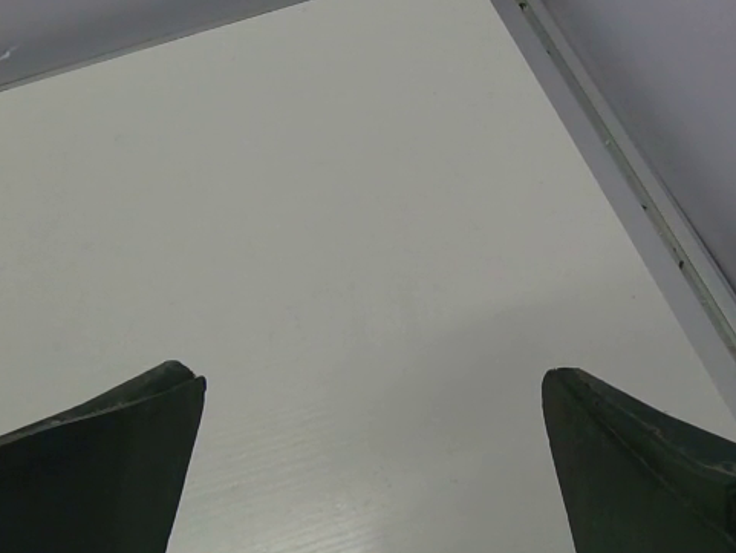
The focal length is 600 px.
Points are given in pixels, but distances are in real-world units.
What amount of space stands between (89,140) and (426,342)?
0.31 meters

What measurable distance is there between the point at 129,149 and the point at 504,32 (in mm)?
299

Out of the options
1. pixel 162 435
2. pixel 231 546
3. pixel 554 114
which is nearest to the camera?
pixel 162 435

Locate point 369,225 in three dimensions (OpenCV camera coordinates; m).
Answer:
(0.001, -0.033, 0.394)

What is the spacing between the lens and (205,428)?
33.7 centimetres

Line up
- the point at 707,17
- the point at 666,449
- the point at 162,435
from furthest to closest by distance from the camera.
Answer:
the point at 707,17, the point at 162,435, the point at 666,449

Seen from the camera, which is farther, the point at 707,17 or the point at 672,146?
the point at 672,146

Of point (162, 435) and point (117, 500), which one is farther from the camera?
point (162, 435)

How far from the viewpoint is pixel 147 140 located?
45.5 centimetres

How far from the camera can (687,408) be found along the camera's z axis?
1.017 ft

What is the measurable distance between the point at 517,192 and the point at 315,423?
196 millimetres

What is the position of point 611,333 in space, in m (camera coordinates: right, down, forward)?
(0.138, 0.032, 0.337)

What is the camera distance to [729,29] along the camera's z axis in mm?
321

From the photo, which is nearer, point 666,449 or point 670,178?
point 666,449

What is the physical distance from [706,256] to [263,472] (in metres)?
0.29

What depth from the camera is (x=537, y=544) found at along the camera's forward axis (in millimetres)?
286

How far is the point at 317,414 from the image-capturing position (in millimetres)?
334

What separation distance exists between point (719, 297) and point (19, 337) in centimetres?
43.2

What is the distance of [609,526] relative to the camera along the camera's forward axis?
105 millimetres

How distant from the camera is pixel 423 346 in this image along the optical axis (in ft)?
1.14

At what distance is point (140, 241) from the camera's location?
1.342 ft

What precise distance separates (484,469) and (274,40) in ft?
1.22

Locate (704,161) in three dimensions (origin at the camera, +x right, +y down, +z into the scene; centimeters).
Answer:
(21.1, -7.2, 37.3)
